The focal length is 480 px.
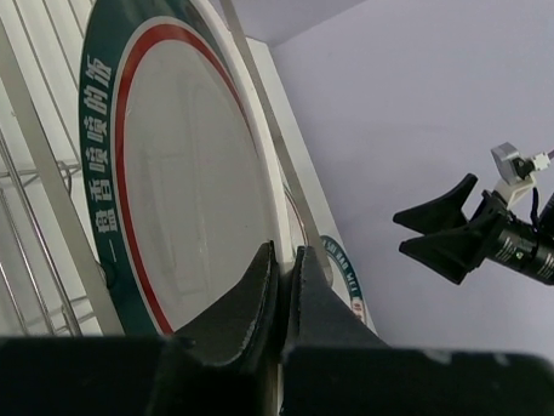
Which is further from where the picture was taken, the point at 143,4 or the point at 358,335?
the point at 143,4

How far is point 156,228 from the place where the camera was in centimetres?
21.9

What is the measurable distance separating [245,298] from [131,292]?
15.6 cm

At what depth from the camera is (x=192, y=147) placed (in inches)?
7.33

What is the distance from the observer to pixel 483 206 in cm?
57.7

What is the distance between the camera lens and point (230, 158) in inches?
6.65

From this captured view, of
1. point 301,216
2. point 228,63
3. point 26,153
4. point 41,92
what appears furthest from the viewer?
point 301,216

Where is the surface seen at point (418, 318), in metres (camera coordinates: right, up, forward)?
(0.286, -0.222, 0.941)

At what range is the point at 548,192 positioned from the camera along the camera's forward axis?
2.649 feet

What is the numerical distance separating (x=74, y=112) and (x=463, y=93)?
671 mm

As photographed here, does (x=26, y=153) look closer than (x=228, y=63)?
No

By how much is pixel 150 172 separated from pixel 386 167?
747mm

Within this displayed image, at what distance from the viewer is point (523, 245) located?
54.9 centimetres

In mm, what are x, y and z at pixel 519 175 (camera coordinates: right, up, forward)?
(290, 39, 546)

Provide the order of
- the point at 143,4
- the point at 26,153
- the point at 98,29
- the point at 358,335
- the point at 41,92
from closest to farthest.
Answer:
the point at 358,335 → the point at 143,4 → the point at 98,29 → the point at 26,153 → the point at 41,92

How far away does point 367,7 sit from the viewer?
0.862 m

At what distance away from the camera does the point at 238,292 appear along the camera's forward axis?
10.1 cm

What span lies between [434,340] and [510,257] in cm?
43.6

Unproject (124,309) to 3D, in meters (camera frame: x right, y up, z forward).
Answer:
(-0.076, -0.051, 0.243)

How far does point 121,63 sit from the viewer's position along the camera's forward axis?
0.198 metres

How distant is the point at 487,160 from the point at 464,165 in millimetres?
41

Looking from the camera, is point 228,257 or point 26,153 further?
point 26,153

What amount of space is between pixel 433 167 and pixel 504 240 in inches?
13.73
